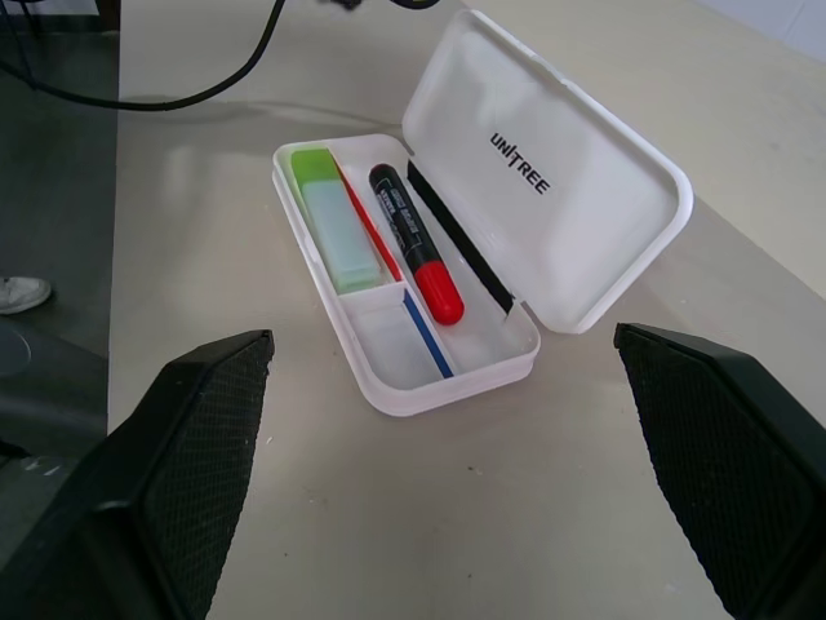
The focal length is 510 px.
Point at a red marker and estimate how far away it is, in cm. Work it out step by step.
Position in the image: (413, 244)
Opposite edges: (401, 252), (430, 238)
Size in the image = √((430 - 401)² + (252 - 238)²) = 32 px
Actual size ≈ 1.8 cm
Distance = focal length · actual size / size in the image = 510 · 1.8 / 32 = 28.7 cm
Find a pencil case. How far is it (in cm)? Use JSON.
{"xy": [589, 252], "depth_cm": 24.1}
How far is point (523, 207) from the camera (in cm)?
27.4
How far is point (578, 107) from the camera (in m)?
0.245
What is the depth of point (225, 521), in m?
0.075
